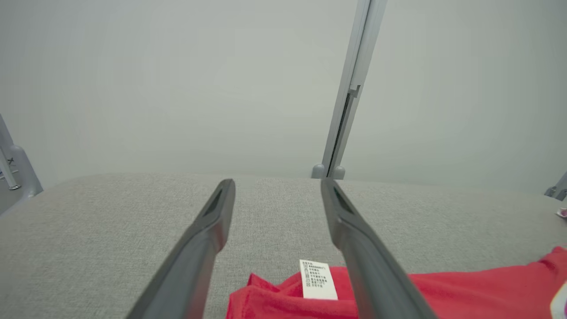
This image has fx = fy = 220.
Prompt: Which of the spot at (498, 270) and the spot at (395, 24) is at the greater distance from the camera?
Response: Farther: the spot at (395, 24)

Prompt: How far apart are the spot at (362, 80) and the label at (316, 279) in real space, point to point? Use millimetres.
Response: My estimate is 604 millimetres.

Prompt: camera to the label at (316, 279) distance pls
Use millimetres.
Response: Depth: 170 millimetres.

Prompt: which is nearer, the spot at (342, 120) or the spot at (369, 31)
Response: the spot at (369, 31)

